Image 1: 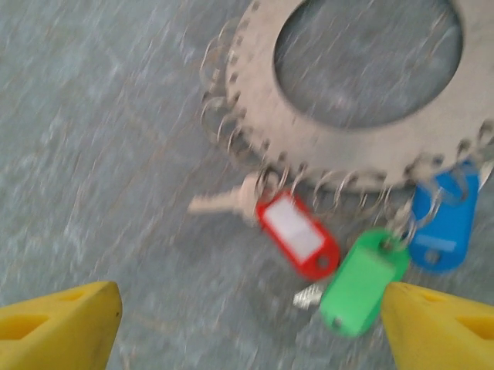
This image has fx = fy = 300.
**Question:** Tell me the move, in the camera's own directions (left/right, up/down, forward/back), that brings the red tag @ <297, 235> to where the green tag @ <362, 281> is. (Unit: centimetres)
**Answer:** Right by 2.5 cm / down by 1.7 cm / back by 1.6 cm.

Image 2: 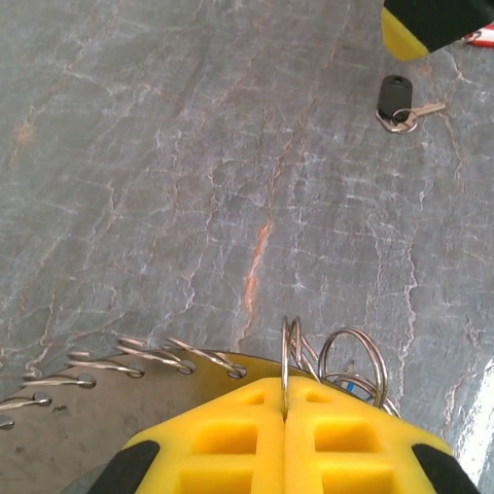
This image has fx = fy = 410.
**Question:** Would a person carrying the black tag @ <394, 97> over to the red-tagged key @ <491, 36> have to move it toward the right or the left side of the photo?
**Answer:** Right.

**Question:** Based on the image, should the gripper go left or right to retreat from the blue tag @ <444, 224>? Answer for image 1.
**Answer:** Left.

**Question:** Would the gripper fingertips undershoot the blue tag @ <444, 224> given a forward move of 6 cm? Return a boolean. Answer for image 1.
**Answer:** False

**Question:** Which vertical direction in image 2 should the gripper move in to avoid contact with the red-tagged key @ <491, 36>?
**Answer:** Down.

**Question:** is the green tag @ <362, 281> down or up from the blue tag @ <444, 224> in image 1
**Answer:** Down.

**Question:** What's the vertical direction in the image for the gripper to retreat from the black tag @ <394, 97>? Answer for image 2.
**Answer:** Down.

